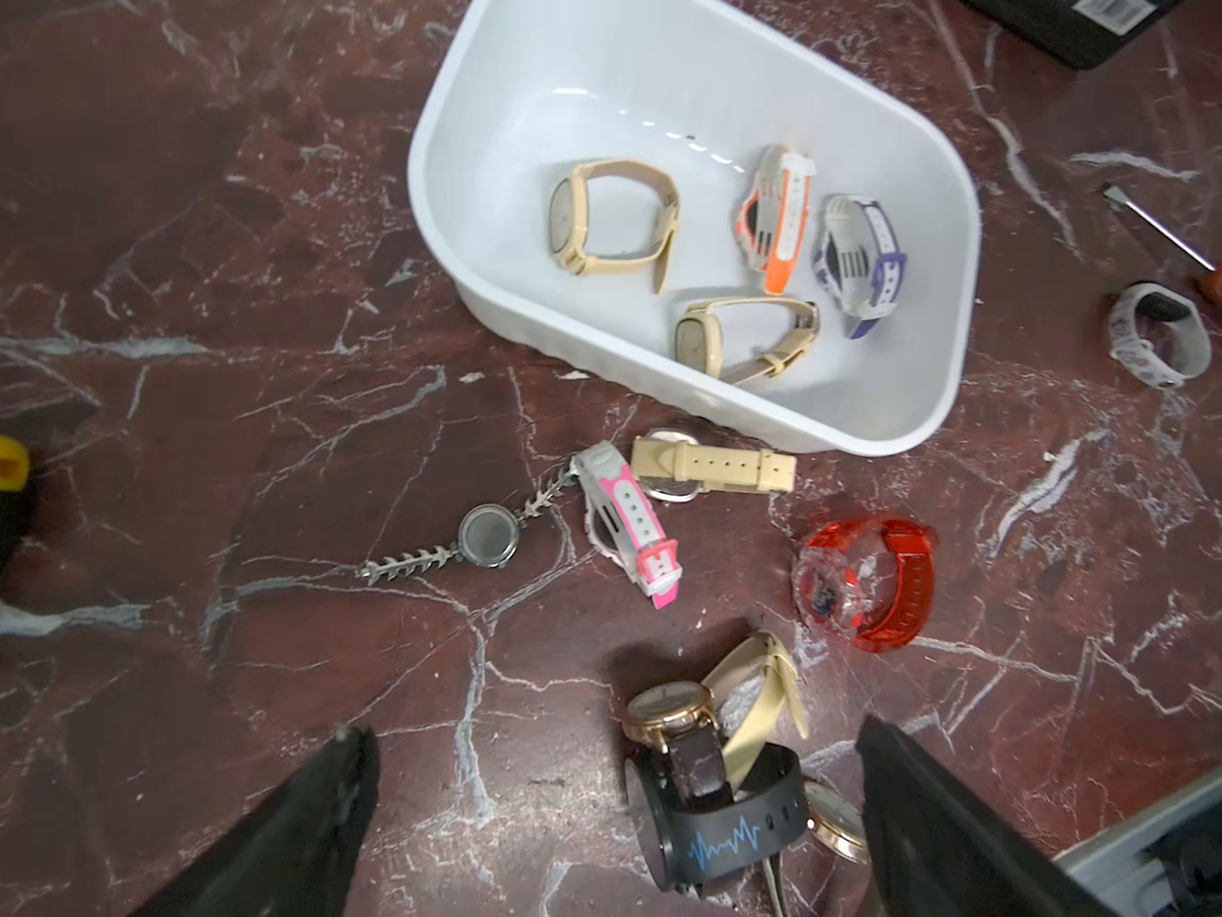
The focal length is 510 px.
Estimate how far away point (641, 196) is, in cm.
27.5
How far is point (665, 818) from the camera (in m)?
0.19
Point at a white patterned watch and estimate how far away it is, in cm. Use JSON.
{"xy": [1160, 333], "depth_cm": 36.0}
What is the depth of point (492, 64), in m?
0.23
